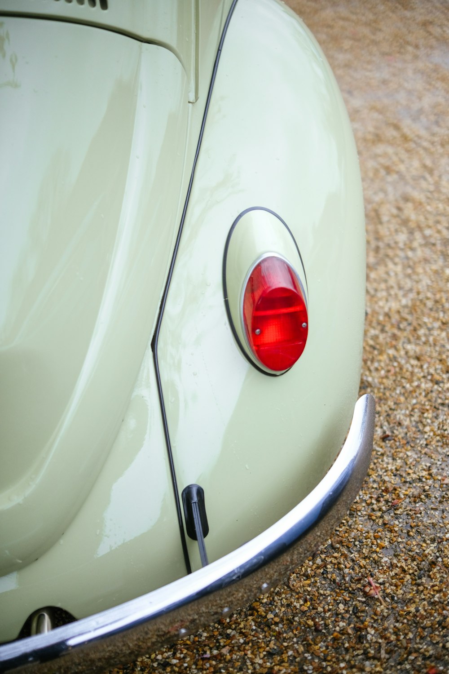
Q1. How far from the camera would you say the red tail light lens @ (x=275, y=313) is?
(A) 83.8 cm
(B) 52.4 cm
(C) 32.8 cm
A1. A

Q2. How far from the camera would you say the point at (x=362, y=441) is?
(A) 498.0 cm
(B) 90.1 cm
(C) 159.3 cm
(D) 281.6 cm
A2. B

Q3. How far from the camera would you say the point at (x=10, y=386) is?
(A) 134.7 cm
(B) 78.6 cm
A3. B

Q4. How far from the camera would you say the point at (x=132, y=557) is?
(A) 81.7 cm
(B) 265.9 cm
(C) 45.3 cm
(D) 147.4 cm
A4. A

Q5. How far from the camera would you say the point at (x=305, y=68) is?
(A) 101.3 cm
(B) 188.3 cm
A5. A

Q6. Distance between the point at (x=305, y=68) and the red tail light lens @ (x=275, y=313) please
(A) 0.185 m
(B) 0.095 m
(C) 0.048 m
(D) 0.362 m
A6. D

